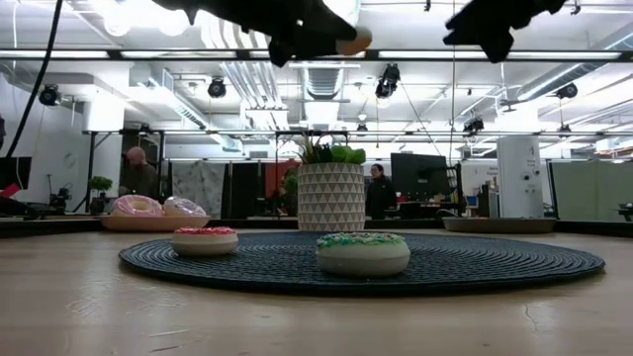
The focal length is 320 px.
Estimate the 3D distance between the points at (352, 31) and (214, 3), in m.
0.174
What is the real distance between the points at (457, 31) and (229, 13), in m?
0.308
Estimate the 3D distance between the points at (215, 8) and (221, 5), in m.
0.010
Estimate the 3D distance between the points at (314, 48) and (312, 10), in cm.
6.1
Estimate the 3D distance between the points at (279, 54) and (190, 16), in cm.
12.8
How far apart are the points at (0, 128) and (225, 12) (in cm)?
32.1
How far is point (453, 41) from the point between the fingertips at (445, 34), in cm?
1.8
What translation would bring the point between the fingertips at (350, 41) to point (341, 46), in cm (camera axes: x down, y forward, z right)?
0.1, 1.7, -1.1
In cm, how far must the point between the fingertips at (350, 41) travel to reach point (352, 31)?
2.4
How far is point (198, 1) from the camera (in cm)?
39.7
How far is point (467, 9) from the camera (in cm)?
41.0
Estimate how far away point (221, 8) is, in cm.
39.9
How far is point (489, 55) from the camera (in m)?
0.503
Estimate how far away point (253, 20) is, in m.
0.404
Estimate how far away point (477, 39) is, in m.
0.441
